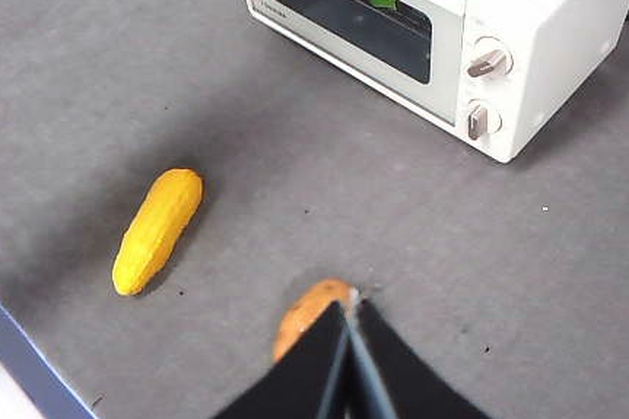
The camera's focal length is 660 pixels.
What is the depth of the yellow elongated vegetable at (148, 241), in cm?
60.9
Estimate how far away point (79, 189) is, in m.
0.677
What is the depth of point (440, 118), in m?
0.659
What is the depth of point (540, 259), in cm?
60.1
